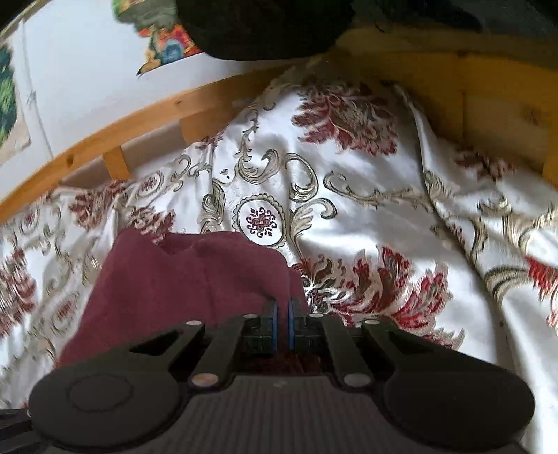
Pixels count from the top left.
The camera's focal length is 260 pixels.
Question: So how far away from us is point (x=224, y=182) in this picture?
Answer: 35.5 cm

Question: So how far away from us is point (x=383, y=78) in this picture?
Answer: 36.2 cm

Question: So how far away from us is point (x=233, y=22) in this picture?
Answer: 22.7 cm

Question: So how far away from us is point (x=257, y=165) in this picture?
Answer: 35.1 cm

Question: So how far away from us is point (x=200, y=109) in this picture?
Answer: 47.5 cm

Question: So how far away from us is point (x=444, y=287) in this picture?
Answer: 14.5 cm

